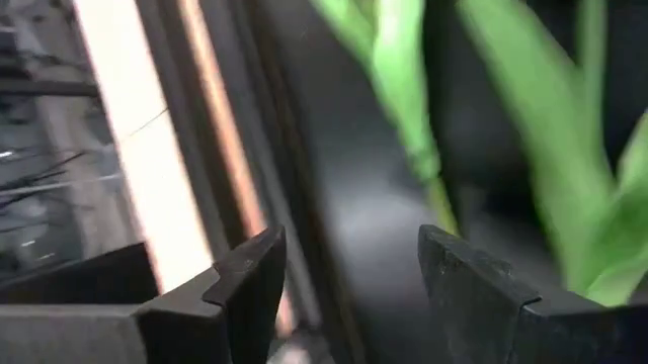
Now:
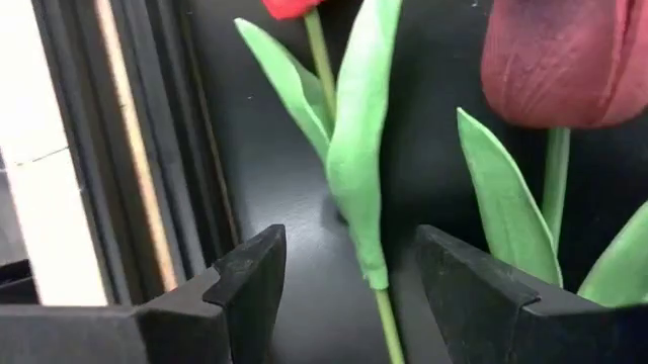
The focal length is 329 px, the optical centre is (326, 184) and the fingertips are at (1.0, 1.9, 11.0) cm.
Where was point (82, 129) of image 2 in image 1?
[174, 90]
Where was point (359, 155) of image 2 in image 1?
[404, 49]
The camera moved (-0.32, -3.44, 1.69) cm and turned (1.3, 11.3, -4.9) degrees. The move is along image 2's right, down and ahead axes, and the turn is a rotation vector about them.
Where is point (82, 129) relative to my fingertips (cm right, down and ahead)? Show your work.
Match in image 1: (174, 90)
Lens distortion: small
With the camera's turn undone = (174, 90) rotated by (-1.3, -11.3, 4.9) degrees = (98, 70)
Disparity in y = 70 - 129 = -59 px
Pixels from centre = 70 - 184 = -114 px
Depth = (focal length · move down - pixels from centre · move ahead) / disparity = (329 · (-3.44) - (-114) · 1.69) / (-59) = (-1131.76 - (-192.66)) / (-59) = -939.1 / (-59) = 15.9 cm
Right of the camera = (x - centre x) · depth / focal length = (82 - 326) · 15.9 / 329 = -11.8 cm
Down from the camera = (y - centre y) · depth / focal length = (129 - 184) · 15.9 / 329 = -2.7 cm
From the fingertips = (right, down, depth) - fingertips = (-11.8, -2.7, 15.9) - (1.0, 1.9, 11.0) = (-12.8, -4.6, 4.9) cm
Between the fingers? no
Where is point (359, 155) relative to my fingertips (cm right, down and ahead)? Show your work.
Match in image 1: (404, 49)
Lens distortion: small
With the camera's turn undone = (404, 49) rotated by (-1.3, -11.3, 4.9) degrees = (348, 66)
Disparity in y = 66 - 155 = -89 px
Pixels from centre = 66 - 184 = -118 px
Depth = (focal length · move down - pixels from centre · move ahead) / disparity = (329 · (-3.44) - (-118) · 1.69) / (-89) = (-1131.76 - (-199.42)) / (-89) = -932.34 / (-89) = 10.5 cm
Right of the camera = (x - centre x) · depth / focal length = (359 - 326) · 10.5 / 329 = 1.1 cm
Down from the camera = (y - centre y) · depth / focal length = (155 - 184) · 10.5 / 329 = -0.9 cm
From the fingertips = (right, down, depth) - fingertips = (1.1, -0.9, 10.5) - (1.0, 1.9, 11.0) = (0.1, -2.8, -0.5) cm
Between the fingers? no
